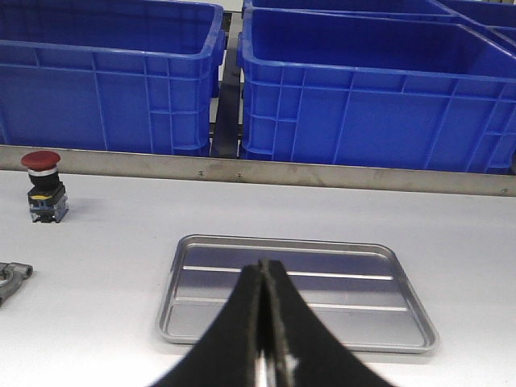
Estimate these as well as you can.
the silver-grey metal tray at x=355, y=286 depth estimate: 15.8 in
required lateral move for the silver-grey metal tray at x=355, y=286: Right
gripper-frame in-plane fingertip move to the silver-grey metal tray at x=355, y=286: 3.8 in to the right; 6.5 in down
